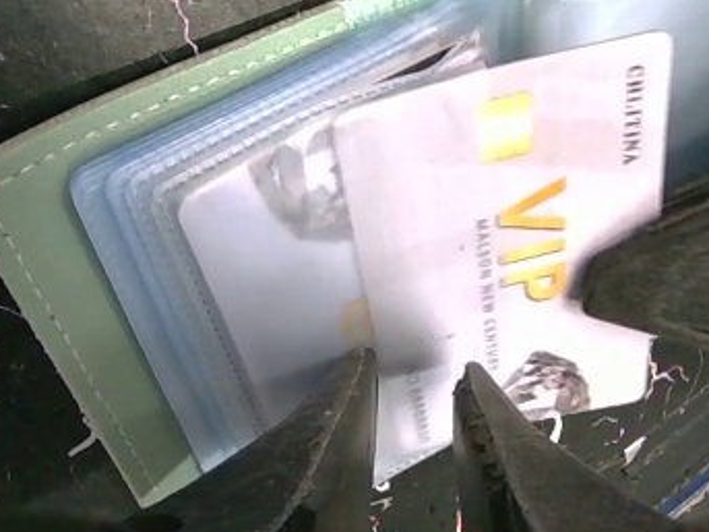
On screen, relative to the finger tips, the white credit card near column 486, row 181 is higher.
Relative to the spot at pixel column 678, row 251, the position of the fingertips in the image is lower.
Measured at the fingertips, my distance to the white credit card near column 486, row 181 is 4 cm.
